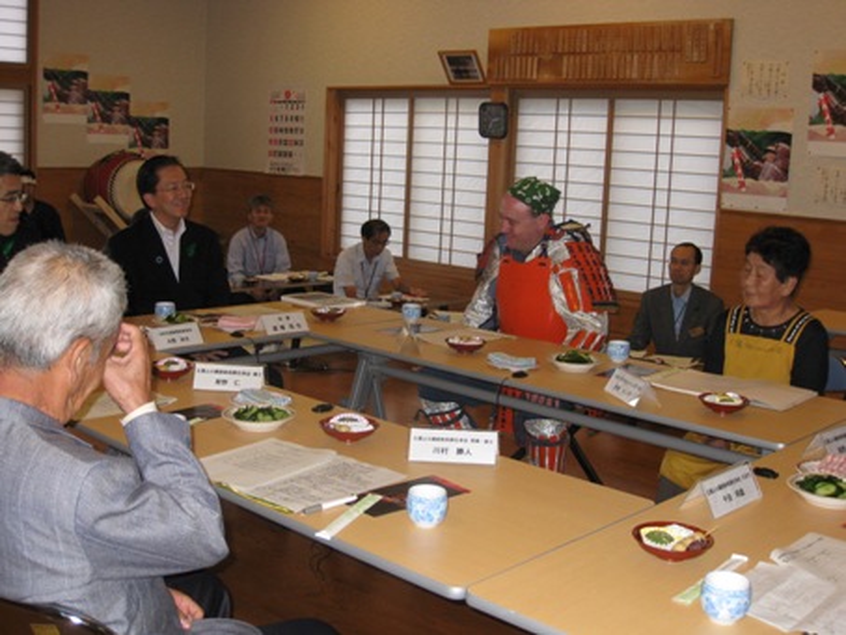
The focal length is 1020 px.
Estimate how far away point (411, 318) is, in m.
4.121
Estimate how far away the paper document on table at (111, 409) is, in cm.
279.2
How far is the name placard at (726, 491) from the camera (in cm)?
216.0
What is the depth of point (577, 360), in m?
3.461
